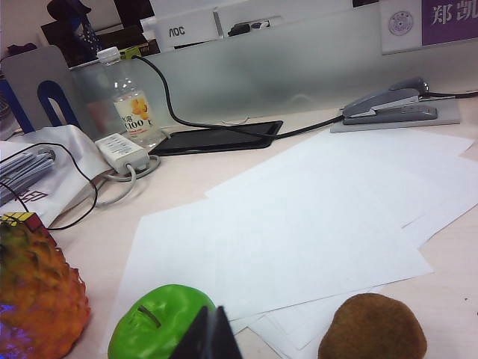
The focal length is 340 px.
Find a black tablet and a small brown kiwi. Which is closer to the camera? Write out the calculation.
Black tablet: pixel (217, 137), depth ≈ 66.1 cm
Small brown kiwi: pixel (373, 329), depth ≈ 20.3 cm
Compare the depths: 20.3 < 66.1
Closer: small brown kiwi
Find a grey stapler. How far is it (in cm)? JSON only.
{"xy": [392, 105], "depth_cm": 52.4}
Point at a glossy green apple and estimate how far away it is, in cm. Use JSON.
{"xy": [153, 325], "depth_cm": 23.2}
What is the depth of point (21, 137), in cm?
77.2
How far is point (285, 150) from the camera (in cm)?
55.1
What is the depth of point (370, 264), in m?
0.308
